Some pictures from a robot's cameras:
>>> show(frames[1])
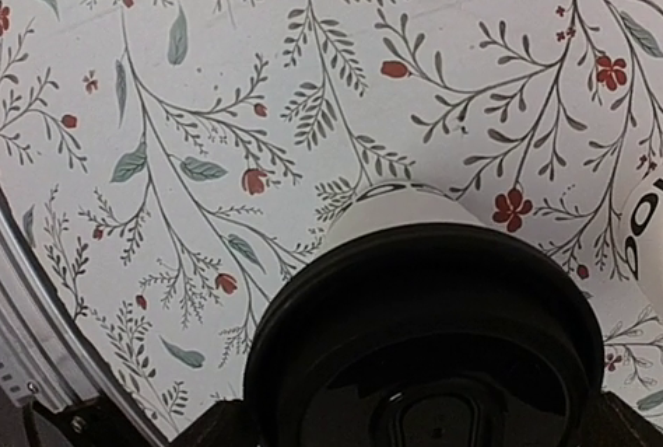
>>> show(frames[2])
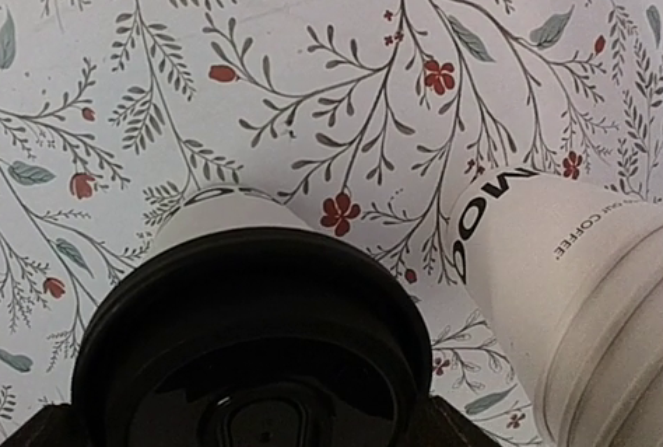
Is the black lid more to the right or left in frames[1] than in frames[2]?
right
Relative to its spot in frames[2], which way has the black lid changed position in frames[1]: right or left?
right
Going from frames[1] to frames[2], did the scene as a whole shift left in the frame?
yes
